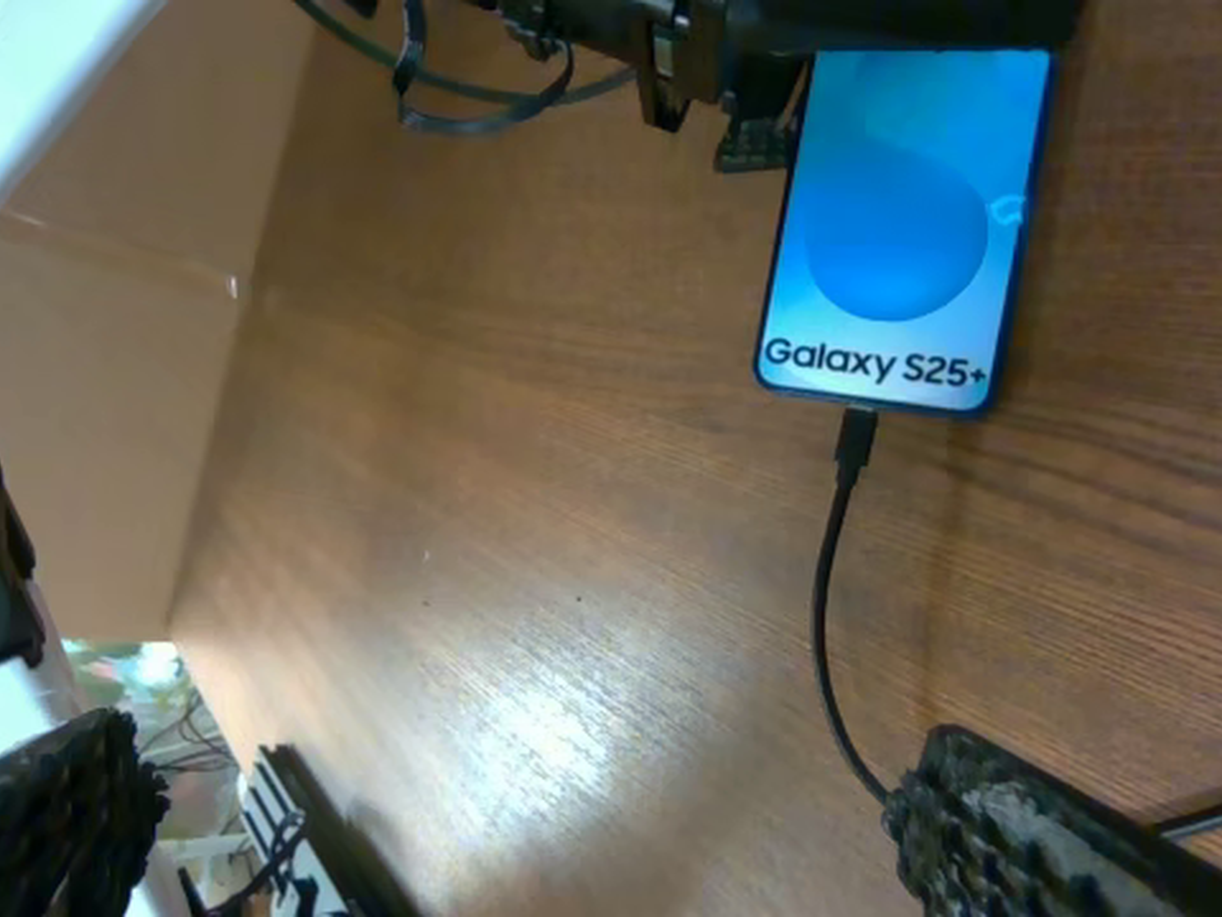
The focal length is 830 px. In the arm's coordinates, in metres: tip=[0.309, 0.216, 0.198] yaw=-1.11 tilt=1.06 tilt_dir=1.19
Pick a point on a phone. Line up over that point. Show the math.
Phone: at (922, 118)
Where the gripper would land: (1125, 720)
Error right in the image ≈ -0.022 m
Error up in the image ≈ 0.196 m
Image right, in the arm's axes = (cos(yaw), sin(yaw)) = (cos(-1.11), sin(-1.11)) = (0.445, -0.896)
Image up, in the arm's axes = (-sin(yaw), cos(yaw)) = (0.896, 0.445)
Move = error right * image right + error up * image up = -0.022 * (0.445, -0.896) + 0.196 * (0.896, 0.445) = (0.166, 0.107) m
Goal = tip + move = (0.309, 0.216) + (0.166, 0.107) = (0.475, 0.323) m
Length of the move = sqrt(0.166^2 + 0.107^2) = 0.197 m
Lined up to begin with (within 0.02 m)? 0.197 >= 0.02, so no
